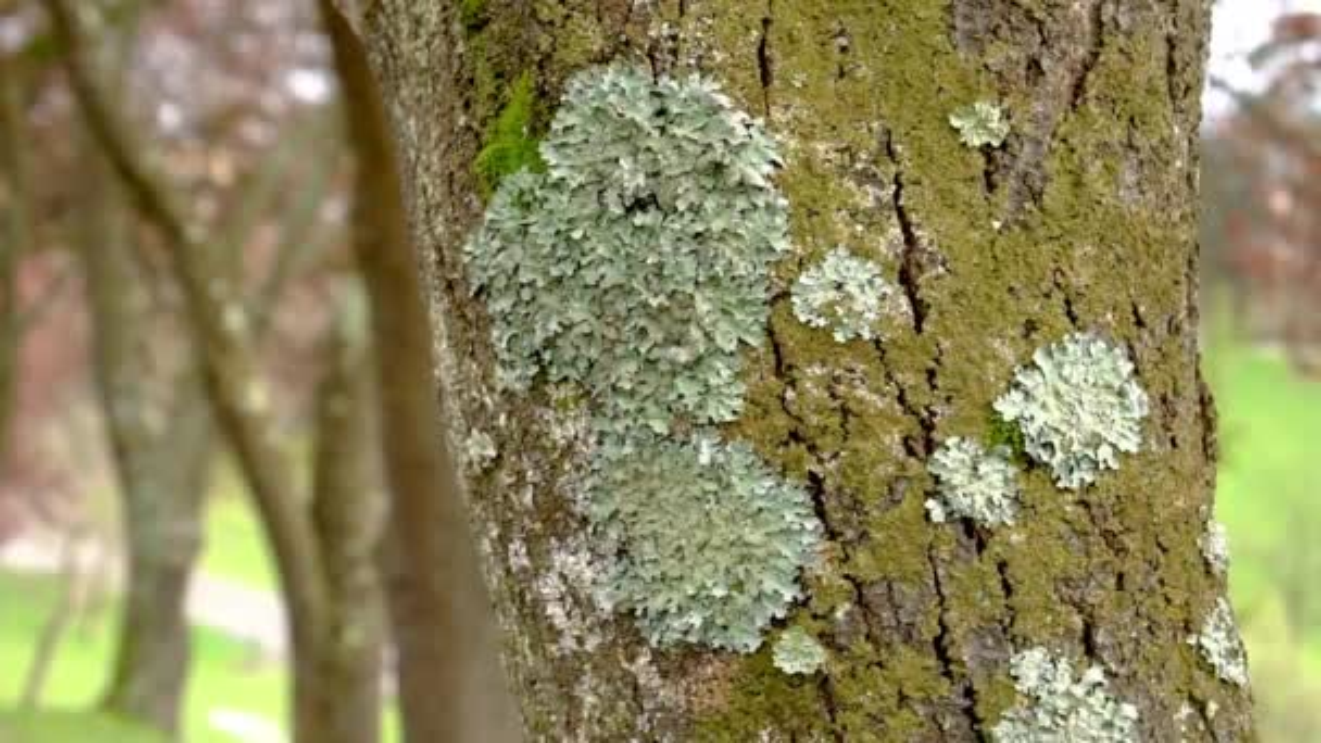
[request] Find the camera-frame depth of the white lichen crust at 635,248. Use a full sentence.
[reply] The camera is separated from the white lichen crust at 635,248 by 91.2cm.
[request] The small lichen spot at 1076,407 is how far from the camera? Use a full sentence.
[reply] From the viewpoint of this photo, the small lichen spot at 1076,407 is 91.1cm away.
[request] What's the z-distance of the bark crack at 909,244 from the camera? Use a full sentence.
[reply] The camera sees the bark crack at 909,244 at a depth of 90.8cm.
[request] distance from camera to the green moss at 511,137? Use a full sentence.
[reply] From the look of it, the green moss at 511,137 is 93.3cm from the camera.
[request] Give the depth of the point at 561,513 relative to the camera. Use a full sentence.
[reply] The point at 561,513 has a depth from the camera of 92.5cm.
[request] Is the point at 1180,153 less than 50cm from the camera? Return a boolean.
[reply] False
